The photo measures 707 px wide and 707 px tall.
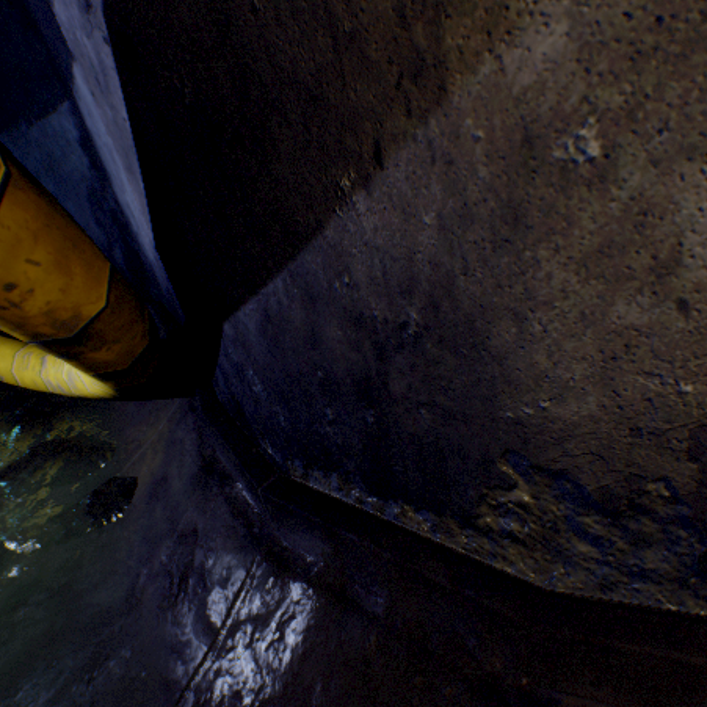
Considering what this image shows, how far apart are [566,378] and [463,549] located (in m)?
0.62

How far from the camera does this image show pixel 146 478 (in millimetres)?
2716

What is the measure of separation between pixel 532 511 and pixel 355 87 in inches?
34.7

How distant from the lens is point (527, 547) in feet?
3.65

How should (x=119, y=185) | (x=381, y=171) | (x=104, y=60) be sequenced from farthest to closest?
(x=119, y=185) → (x=104, y=60) → (x=381, y=171)

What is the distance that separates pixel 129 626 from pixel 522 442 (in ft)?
5.92

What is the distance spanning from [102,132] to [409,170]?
2758mm

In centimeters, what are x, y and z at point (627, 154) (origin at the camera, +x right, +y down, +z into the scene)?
(36, -26, 71)

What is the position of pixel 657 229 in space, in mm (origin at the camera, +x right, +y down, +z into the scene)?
(423, -167, 732)

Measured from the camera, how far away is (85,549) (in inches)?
96.3

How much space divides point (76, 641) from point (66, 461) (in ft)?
5.17

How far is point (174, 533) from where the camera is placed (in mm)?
2168

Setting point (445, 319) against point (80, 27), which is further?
point (80, 27)

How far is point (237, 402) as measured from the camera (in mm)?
1939

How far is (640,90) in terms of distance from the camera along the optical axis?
672 millimetres

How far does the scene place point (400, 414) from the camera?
1187 mm

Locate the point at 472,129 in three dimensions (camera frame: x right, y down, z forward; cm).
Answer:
(17, -32, 78)

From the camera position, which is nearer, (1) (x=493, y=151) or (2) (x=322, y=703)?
(1) (x=493, y=151)

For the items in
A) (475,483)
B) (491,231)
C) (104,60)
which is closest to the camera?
(491,231)

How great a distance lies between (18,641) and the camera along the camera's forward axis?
2024mm

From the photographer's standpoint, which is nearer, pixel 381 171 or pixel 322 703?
pixel 381 171

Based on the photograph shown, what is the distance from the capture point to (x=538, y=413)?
93cm

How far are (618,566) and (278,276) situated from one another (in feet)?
3.28
